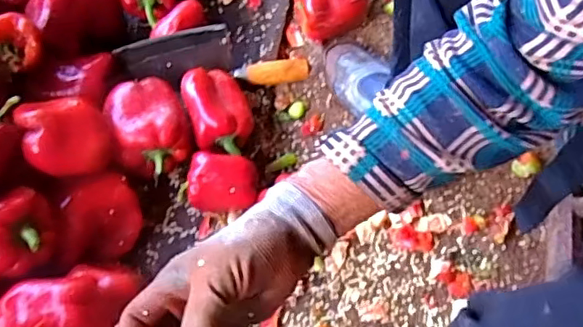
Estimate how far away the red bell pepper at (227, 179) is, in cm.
69.0
